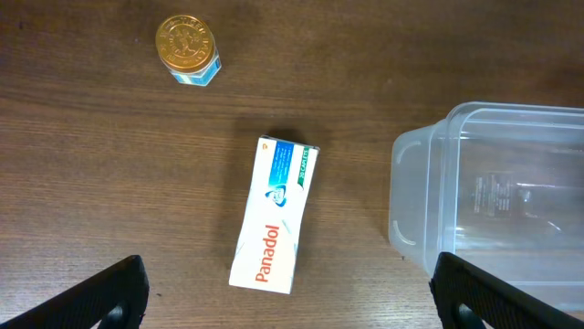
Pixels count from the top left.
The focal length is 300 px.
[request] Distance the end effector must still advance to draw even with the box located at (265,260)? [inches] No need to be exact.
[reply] Looks like 4 in.
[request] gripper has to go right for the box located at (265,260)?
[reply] Nope.
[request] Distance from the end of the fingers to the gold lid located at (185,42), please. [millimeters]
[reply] It's 179 mm.
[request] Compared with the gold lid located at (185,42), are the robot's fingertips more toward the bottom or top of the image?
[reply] The robot's fingertips are closer to the bottom edge than the gold lid located at (185,42).
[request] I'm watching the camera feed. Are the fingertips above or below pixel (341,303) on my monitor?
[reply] The fingertips appear above pixel (341,303) in the picture.
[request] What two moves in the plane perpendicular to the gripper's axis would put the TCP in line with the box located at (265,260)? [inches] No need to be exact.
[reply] Go 1 in left and 4 in down.
